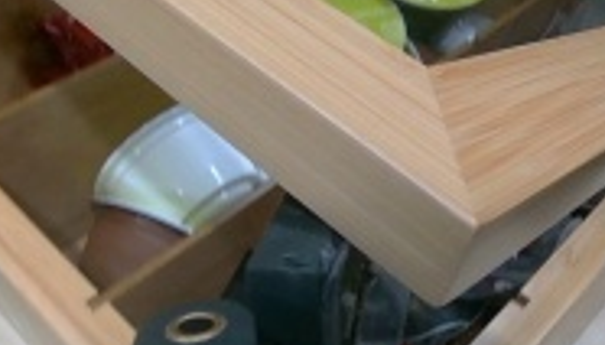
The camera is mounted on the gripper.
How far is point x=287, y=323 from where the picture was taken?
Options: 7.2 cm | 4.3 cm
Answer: 7.2 cm
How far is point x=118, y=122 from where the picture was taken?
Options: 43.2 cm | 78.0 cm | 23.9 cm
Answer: 23.9 cm
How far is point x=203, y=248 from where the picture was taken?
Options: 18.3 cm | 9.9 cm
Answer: 18.3 cm
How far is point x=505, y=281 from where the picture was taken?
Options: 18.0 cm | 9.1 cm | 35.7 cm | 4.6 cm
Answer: 18.0 cm
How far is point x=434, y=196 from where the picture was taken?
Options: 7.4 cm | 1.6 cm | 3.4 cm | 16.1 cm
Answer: 7.4 cm
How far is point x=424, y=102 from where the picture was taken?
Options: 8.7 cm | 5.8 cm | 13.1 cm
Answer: 8.7 cm
